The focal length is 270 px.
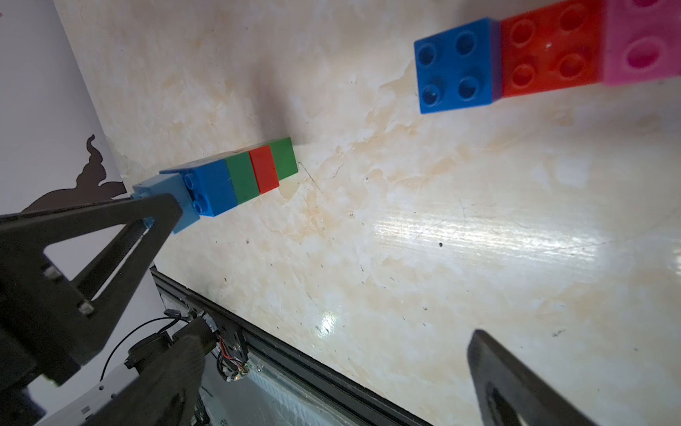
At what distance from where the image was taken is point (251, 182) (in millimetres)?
199

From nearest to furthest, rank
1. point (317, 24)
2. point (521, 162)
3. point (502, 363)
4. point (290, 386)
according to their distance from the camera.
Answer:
1. point (502, 363)
2. point (521, 162)
3. point (317, 24)
4. point (290, 386)

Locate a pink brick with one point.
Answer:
[668, 21]

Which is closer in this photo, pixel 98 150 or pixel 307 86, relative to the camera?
pixel 307 86

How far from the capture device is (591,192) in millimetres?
139

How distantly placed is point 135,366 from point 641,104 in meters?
0.581

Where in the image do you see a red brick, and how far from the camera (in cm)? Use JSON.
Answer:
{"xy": [550, 56], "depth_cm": 11.3}

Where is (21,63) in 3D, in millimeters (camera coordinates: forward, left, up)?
(498, 617, 267)

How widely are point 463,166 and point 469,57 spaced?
0.228ft

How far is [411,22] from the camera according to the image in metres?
0.156

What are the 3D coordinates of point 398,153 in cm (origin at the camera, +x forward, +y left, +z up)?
(19.2, -4.0, 3.9)

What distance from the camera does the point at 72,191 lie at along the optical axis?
58.5 cm

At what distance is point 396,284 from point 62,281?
20.9 centimetres

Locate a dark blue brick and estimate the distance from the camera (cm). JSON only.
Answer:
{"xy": [454, 66], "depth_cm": 11.8}

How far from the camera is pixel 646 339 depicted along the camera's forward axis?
5.91 inches

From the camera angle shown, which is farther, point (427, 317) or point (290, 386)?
point (290, 386)

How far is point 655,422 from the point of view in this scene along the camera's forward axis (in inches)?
6.40

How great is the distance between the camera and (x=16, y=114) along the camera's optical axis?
1.660ft

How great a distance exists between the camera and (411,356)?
256 mm

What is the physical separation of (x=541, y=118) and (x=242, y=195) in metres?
0.184
